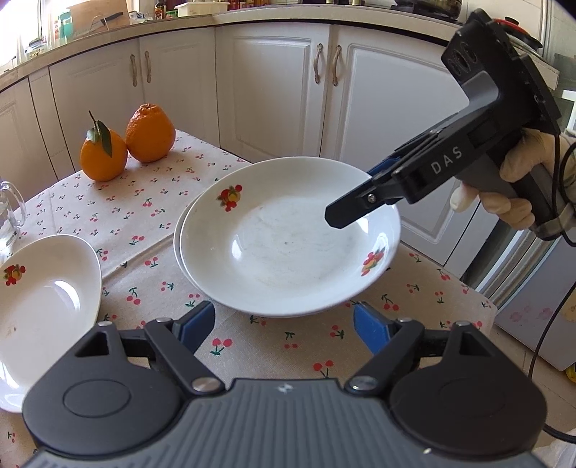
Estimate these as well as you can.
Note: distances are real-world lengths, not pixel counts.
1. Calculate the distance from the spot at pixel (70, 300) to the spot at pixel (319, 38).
89.9 cm.
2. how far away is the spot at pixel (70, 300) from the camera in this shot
18.7 cm.
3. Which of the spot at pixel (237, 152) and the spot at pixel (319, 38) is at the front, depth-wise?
The spot at pixel (319, 38).
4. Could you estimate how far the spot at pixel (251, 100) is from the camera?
103.1 cm.
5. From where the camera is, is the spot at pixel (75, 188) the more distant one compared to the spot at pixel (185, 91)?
No.
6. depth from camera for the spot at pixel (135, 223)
26.8 cm.
